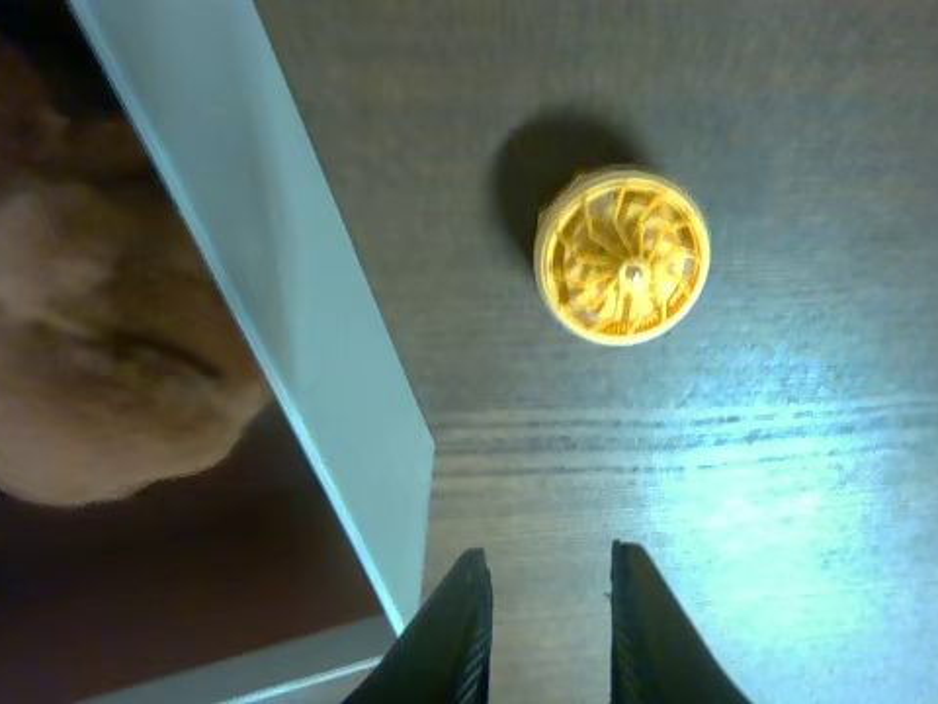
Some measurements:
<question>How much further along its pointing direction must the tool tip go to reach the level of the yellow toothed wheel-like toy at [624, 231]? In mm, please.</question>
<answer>approximately 109 mm</answer>
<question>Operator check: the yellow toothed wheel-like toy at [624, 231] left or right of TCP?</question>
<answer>right</answer>
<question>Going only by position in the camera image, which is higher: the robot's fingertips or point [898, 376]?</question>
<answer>point [898, 376]</answer>
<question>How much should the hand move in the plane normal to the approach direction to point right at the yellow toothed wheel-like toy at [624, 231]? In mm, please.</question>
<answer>25 mm to the right / 26 mm up</answer>
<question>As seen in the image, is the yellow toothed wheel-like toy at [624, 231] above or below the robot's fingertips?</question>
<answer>above</answer>
